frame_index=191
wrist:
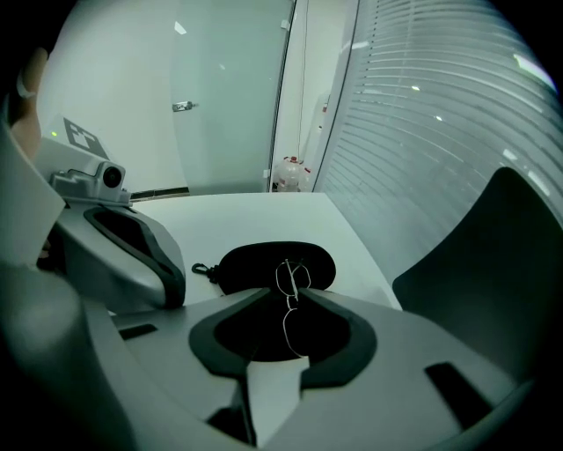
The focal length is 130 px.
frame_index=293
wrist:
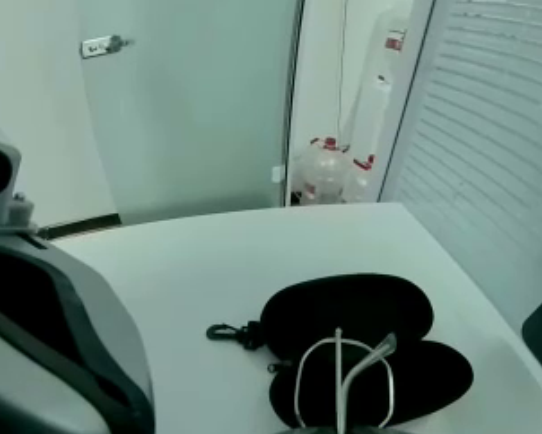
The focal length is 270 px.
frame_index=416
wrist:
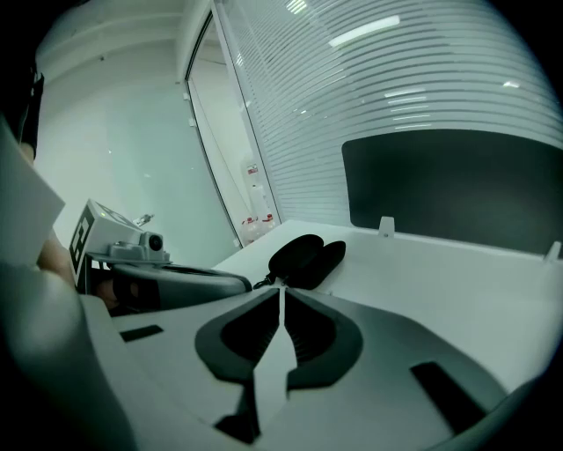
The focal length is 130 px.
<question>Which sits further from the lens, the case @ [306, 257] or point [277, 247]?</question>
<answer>point [277, 247]</answer>
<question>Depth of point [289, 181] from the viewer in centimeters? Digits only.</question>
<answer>51.5</answer>
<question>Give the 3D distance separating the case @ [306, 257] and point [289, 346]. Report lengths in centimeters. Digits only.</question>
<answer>18.6</answer>
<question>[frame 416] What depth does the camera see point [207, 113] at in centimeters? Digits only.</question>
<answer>117.5</answer>
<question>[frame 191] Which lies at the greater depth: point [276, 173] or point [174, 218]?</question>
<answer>point [276, 173]</answer>
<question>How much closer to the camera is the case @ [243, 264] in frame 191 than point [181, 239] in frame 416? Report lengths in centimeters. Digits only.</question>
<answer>90.5</answer>
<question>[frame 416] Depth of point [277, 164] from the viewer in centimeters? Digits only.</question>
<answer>51.4</answer>
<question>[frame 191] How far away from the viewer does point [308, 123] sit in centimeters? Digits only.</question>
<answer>120.7</answer>
